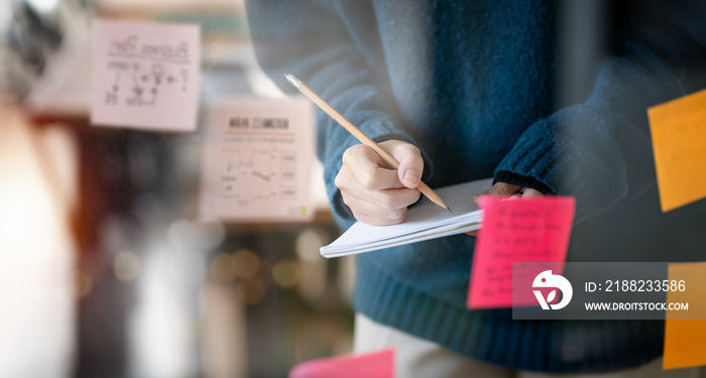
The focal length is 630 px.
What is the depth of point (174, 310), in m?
0.575
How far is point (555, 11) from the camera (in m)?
0.519
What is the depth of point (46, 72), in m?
0.551
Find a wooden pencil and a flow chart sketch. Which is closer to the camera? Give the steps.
Wooden pencil: at (361, 136), depth: about 46.7 cm
Flow chart sketch: at (257, 159), depth: about 56.5 cm
Comparison: 46.7 < 56.5
Closer: wooden pencil
